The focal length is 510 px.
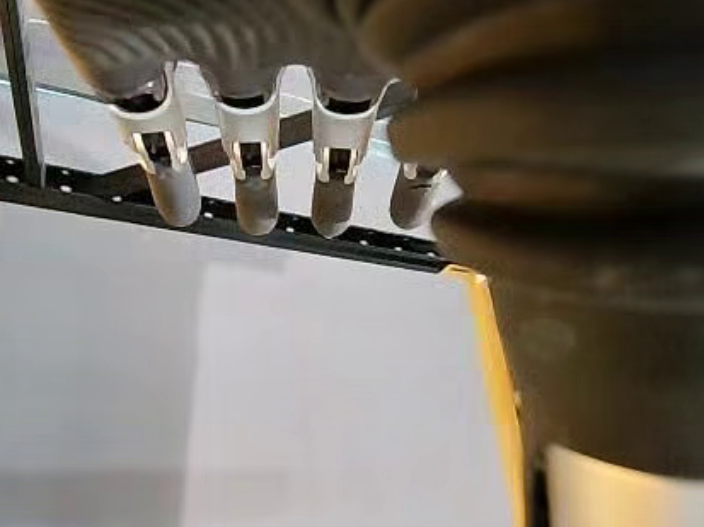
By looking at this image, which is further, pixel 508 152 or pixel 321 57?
pixel 321 57

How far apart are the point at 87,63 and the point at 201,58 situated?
0.02 meters

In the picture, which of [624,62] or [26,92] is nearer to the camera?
[624,62]

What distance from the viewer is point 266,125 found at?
0.14 m

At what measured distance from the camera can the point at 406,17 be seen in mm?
63

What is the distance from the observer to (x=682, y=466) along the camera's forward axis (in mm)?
61

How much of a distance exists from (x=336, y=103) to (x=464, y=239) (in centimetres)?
7.7

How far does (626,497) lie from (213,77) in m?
0.10

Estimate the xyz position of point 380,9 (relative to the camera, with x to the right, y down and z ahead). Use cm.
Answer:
(0.3, -3.0, 6.4)

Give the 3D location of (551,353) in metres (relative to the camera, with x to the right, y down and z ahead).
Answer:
(0.026, 0.012, 0.067)

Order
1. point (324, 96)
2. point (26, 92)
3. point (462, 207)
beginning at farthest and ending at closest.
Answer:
point (26, 92), point (324, 96), point (462, 207)

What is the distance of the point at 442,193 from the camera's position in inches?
6.15

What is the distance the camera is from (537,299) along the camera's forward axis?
2.60 inches

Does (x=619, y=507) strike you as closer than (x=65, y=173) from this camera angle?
Yes

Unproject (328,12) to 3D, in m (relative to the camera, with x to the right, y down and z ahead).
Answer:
(-0.003, -0.034, 0.072)

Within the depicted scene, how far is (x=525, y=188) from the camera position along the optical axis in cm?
6.3

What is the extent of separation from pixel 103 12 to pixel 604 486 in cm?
10.0

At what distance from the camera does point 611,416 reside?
6.4cm

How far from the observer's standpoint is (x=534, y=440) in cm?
7.5

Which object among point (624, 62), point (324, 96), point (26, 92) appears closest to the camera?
point (624, 62)

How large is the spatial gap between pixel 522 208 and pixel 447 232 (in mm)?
14

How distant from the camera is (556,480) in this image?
73mm

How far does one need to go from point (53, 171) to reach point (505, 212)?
2.151 feet
